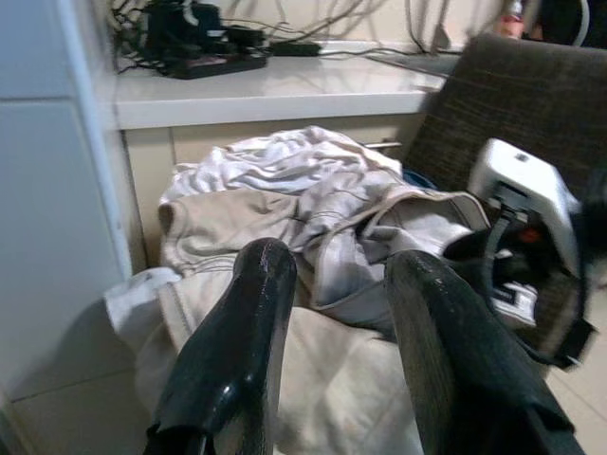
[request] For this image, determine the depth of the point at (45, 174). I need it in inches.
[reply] 10.8 inches.
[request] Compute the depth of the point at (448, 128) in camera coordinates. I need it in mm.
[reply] 628 millimetres.
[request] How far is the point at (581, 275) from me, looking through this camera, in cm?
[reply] 23.8 centimetres.
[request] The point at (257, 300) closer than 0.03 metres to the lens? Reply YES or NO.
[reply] NO.
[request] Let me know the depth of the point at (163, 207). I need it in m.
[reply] 0.362 metres.
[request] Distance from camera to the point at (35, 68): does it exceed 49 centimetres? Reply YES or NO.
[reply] NO.
